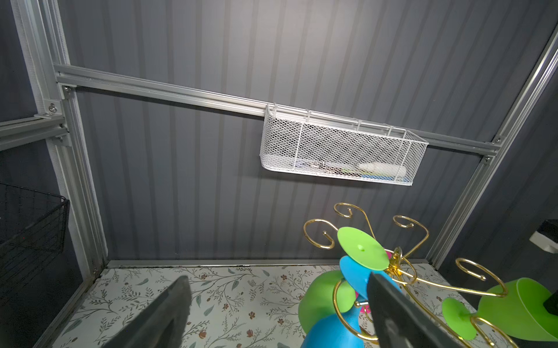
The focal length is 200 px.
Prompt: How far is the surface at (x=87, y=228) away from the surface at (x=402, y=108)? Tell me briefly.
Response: Estimated: 90.6 centimetres.

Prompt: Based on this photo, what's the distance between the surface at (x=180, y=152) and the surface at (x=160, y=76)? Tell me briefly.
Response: Roughly 16.5 centimetres.

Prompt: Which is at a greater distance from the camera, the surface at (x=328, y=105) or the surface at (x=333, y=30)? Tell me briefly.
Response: It would be the surface at (x=328, y=105).

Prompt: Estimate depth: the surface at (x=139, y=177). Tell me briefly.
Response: Looks like 50.8 centimetres.

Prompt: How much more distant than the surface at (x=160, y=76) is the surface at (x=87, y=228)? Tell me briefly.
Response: 7.8 centimetres.

